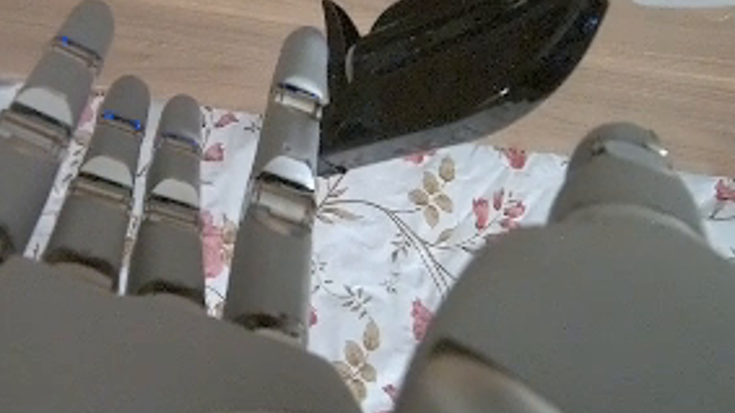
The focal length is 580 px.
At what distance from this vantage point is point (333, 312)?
582 millimetres

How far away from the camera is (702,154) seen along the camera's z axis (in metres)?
0.65

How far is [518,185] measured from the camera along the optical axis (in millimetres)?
657

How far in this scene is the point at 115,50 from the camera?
18.53 inches

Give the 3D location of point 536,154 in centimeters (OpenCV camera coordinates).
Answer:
(16.6, -5.3, 66.2)

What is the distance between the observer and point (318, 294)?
1.910 feet

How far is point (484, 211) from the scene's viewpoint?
0.64m

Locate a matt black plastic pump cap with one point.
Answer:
[458,37]

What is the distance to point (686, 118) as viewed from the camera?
57.9 cm

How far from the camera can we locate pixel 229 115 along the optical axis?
23.24 inches

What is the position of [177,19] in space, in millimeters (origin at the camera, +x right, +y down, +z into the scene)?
(-150, -137, 429)
